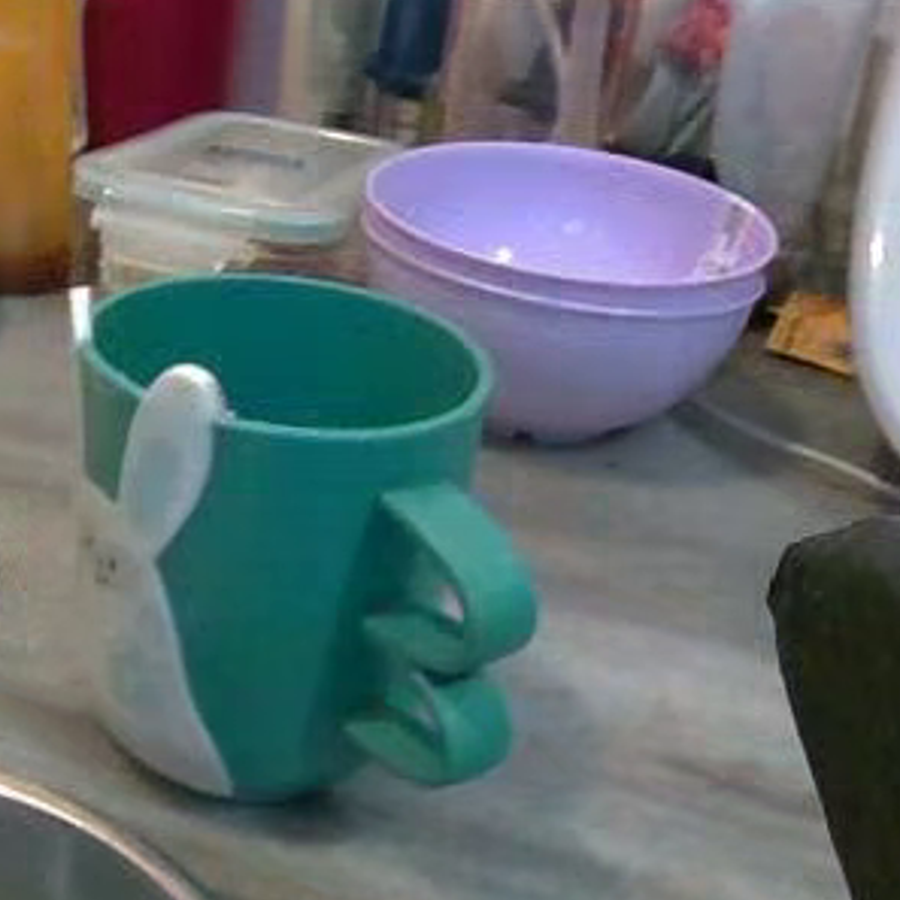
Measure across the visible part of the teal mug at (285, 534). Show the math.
True span ≈ 7.6 cm
Opposite edges: (89, 550), (494, 518)
Span in pixels = √((494 − 89)² + (550 − 518)²) = 406 px
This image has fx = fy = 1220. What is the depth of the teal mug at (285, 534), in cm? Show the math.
Depth = focal length × true span ÷ span in pixels = 1220 × 7.6 ÷ 406 = 22.8 cm
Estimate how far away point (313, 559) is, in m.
0.214
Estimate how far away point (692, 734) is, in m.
0.299
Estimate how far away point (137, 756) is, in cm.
25.5
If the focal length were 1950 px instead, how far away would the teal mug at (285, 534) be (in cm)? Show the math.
Depth = focal length × true span ÷ span in pixels = 1950 × 7.6 ÷ 406 = 36.5 cm
